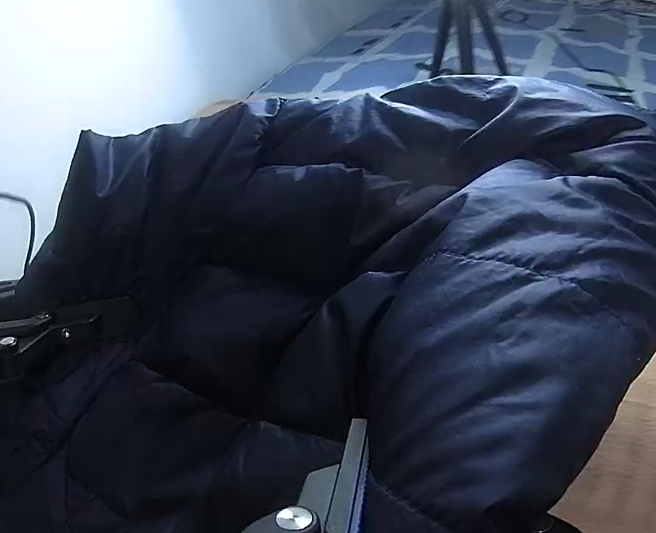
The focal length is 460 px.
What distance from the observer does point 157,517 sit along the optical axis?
0.555 ft

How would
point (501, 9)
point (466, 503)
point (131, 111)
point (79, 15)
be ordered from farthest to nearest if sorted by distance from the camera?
point (501, 9) → point (131, 111) → point (79, 15) → point (466, 503)

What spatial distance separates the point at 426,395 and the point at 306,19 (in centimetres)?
88.8

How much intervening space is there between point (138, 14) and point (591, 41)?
71.3 centimetres

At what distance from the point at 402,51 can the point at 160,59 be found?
40.2 cm

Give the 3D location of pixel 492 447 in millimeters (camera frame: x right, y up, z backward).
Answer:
(30, -34, -78)

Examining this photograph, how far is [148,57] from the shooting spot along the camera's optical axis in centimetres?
57.8

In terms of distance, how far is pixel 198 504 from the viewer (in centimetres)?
16.8

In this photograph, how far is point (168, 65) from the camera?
611mm

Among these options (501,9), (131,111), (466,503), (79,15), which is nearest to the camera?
(466,503)

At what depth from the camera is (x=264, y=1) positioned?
28.26 inches

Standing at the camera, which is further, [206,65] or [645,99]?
[206,65]

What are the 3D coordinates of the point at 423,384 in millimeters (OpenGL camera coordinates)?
(21, -26, -99)

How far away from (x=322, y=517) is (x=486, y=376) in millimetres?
44

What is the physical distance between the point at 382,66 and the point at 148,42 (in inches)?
14.72

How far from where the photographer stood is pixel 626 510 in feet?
0.54

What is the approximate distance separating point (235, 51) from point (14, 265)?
0.48 m

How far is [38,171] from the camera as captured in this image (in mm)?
490

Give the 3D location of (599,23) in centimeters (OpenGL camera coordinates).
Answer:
(48.7, 48.4, -67.5)

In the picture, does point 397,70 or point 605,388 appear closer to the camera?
point 605,388

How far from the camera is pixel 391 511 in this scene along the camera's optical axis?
0.08 metres

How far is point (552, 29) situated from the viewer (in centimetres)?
67.9

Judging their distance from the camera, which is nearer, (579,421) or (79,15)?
(579,421)
